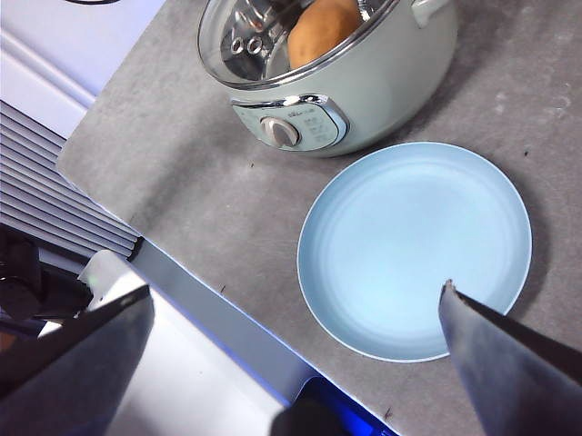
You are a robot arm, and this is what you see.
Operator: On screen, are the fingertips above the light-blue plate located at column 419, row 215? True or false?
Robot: False.
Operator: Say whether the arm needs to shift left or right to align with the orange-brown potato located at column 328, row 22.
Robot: right
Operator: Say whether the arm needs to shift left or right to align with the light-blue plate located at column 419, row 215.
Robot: right
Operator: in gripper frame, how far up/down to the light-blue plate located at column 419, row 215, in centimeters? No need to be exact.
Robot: It's 6 centimeters down.
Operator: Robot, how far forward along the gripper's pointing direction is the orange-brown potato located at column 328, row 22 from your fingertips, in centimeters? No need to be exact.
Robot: About 33 centimeters along the axis.
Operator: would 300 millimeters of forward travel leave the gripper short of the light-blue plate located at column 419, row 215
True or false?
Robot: false
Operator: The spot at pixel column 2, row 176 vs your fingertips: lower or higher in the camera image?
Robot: The spot at pixel column 2, row 176 is higher in the camera image.
